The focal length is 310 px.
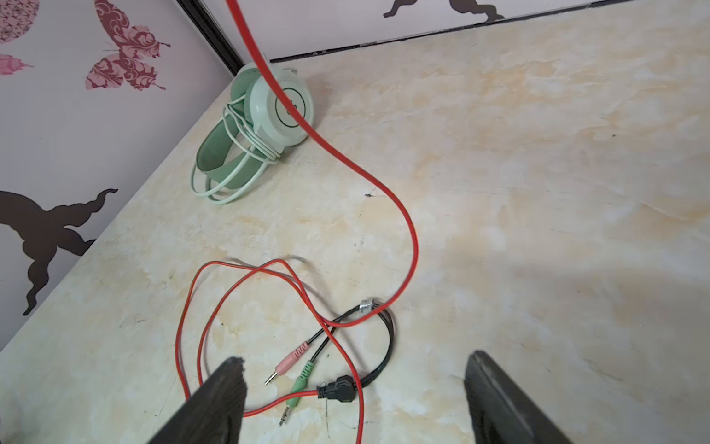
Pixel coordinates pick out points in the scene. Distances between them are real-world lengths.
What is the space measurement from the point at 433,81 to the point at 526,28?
131 millimetres

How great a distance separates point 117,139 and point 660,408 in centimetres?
85.1

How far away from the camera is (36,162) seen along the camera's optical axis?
0.554 meters

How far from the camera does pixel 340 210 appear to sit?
1.174 feet

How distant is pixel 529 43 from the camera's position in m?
0.363

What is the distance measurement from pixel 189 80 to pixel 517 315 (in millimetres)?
814

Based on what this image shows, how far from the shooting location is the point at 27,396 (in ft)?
1.404

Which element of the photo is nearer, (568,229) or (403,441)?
(403,441)

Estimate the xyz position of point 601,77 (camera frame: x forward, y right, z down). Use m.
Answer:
(0.297, 0.244, -0.135)

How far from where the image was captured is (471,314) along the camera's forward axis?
243 mm

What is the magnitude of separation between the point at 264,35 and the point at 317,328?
653 mm

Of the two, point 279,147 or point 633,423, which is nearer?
point 633,423

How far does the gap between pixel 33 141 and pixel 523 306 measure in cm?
79.2

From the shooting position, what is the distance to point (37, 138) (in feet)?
1.796

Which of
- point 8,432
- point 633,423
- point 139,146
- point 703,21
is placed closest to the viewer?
point 633,423

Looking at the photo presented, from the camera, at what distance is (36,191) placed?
56.4cm

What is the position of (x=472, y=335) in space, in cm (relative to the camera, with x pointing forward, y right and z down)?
(23.5, 8.6, 7.6)

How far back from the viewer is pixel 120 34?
0.605 metres

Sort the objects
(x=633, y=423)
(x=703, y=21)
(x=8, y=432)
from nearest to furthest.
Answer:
(x=633, y=423) < (x=703, y=21) < (x=8, y=432)

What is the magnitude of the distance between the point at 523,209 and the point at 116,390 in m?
0.461

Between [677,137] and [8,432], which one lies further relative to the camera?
[8,432]

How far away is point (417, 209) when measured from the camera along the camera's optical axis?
31.1 cm

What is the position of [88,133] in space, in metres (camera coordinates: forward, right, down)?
(0.601, -0.530, -0.167)
